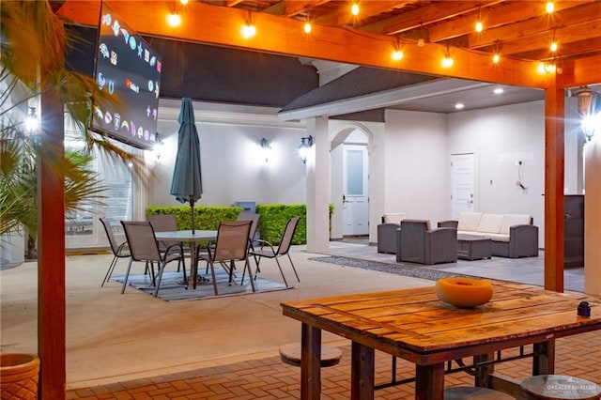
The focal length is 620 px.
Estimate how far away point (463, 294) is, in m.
2.816
